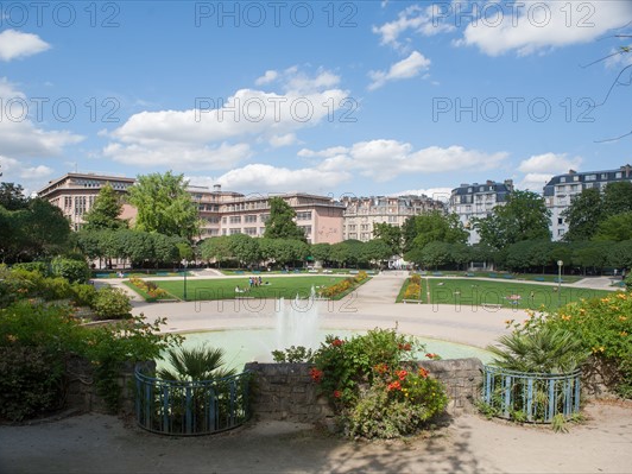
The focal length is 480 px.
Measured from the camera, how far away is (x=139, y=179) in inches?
2935

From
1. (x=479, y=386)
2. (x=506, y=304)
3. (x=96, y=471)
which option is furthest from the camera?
(x=506, y=304)

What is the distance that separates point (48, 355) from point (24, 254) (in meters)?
36.4

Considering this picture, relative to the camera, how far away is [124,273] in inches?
2407

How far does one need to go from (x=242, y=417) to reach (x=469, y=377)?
168 inches

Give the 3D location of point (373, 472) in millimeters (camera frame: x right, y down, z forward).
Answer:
(769, 3146, 6414)

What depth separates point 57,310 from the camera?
11104 mm

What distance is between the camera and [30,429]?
25.4 ft

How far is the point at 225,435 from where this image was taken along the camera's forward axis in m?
7.65

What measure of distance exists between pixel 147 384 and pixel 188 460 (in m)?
1.58

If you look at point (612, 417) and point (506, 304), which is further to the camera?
point (506, 304)

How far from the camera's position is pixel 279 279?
2147 inches

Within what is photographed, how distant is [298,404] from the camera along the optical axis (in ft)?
27.2

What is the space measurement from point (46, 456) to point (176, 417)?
1843 millimetres

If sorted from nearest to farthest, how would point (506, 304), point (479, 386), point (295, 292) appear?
point (479, 386) < point (506, 304) < point (295, 292)

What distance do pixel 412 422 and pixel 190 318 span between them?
57.3 feet

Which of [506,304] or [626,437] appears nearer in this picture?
[626,437]

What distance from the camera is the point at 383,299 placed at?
3383 cm

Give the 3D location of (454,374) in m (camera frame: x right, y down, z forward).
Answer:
(2.58, 2.57, 8.96)

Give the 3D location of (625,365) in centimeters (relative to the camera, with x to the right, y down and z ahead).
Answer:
(605, 251, 944)

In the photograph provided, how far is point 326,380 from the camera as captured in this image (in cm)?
802

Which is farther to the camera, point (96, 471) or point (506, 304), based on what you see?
point (506, 304)

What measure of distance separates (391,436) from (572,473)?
2488 mm
